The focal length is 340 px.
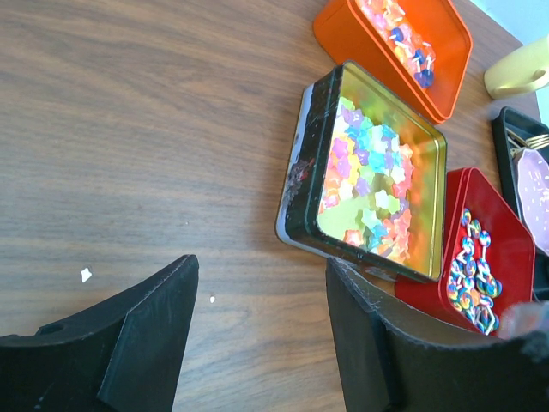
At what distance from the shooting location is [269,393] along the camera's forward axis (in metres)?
0.27

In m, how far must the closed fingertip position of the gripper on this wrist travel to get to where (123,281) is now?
0.12

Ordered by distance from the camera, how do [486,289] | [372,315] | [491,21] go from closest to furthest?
[372,315] → [486,289] → [491,21]

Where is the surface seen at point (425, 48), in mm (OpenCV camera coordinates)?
(210, -232, 479)

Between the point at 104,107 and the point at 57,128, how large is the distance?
0.03 metres

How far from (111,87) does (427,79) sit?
0.41 m

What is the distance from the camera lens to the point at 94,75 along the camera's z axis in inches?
9.13

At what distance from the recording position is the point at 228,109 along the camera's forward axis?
11.38 inches

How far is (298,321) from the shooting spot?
293mm

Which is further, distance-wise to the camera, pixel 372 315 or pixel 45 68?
pixel 45 68

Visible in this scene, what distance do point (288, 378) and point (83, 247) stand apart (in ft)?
0.62

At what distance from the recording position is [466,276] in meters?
0.44

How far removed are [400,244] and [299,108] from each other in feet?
0.59

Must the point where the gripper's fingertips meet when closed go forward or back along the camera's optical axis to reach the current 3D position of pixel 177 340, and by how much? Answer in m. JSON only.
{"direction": "back", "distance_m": 0.030}

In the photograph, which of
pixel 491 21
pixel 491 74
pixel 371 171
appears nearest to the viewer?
pixel 371 171

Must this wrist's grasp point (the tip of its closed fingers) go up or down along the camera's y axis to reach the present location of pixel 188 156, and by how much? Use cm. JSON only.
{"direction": "up", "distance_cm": 6.5}

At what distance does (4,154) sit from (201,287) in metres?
0.15

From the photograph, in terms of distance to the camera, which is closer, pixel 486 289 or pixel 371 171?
pixel 371 171

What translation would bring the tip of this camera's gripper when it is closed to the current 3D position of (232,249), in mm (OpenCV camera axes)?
(-30, 8, 120)

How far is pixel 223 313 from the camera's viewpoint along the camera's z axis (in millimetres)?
255

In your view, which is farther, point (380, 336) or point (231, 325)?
point (231, 325)

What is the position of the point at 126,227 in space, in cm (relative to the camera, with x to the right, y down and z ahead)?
(-10.5, 1.2, 22.7)

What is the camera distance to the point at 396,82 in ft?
1.19

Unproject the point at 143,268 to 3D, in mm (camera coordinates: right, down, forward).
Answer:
(-94, 41, 229)

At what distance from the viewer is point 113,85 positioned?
0.781 feet

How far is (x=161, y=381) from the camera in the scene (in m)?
0.10

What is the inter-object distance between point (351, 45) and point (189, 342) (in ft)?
1.06
